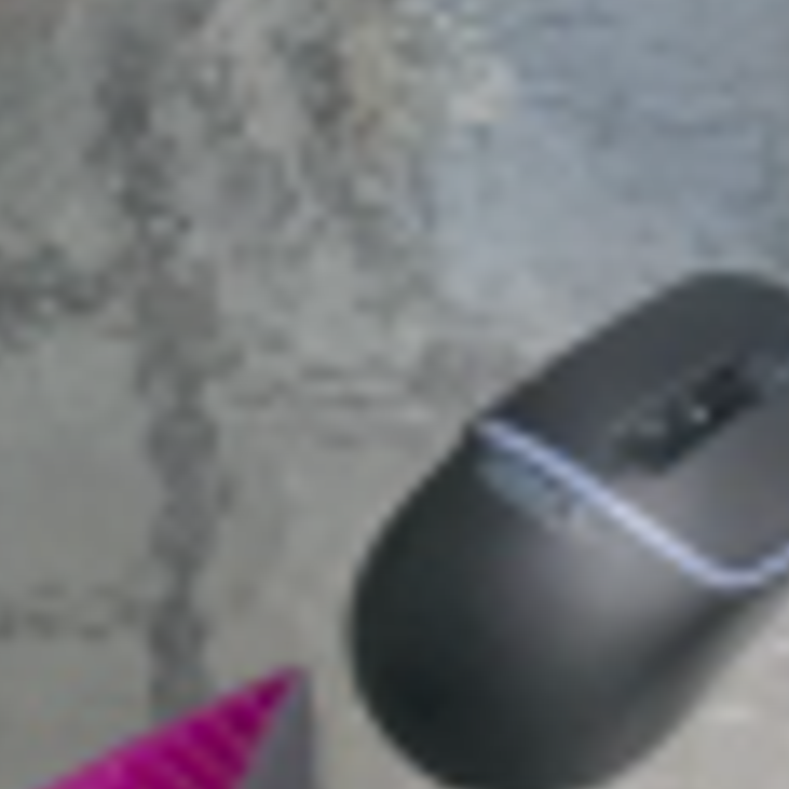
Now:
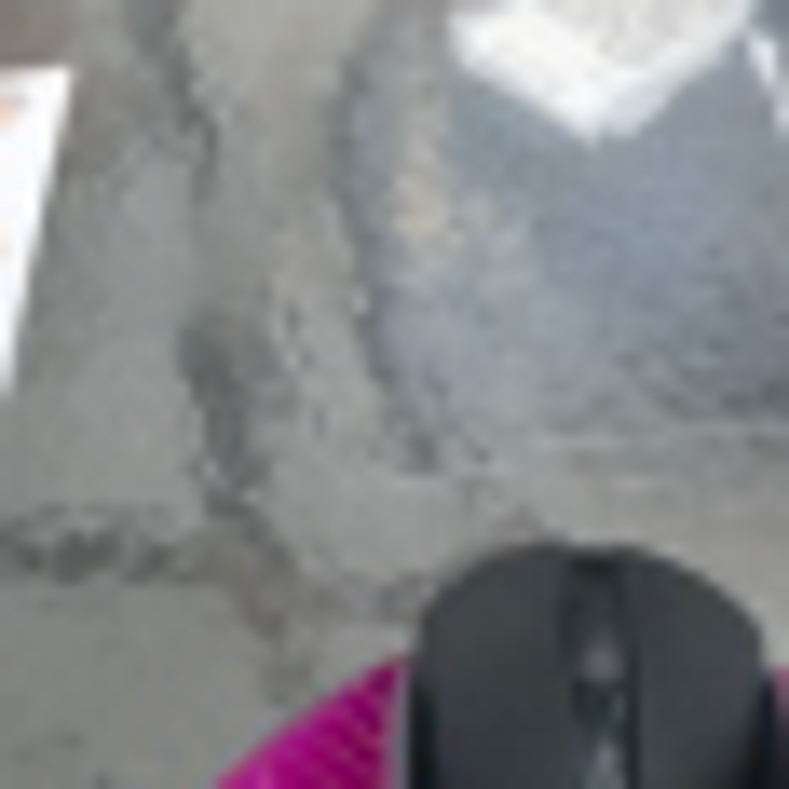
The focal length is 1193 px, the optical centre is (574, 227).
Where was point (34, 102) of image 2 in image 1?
out of view
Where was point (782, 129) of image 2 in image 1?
out of view
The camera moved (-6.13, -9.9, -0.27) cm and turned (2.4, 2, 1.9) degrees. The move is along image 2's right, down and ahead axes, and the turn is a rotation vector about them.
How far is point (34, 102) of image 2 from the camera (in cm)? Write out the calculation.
Match in image 1: out of view, so can't triangulate
Depth by eye ≈ 42.0 cm
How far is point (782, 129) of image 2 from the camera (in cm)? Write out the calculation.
Match in image 1: out of view, so can't triangulate
Depth by eye ≈ 41.0 cm
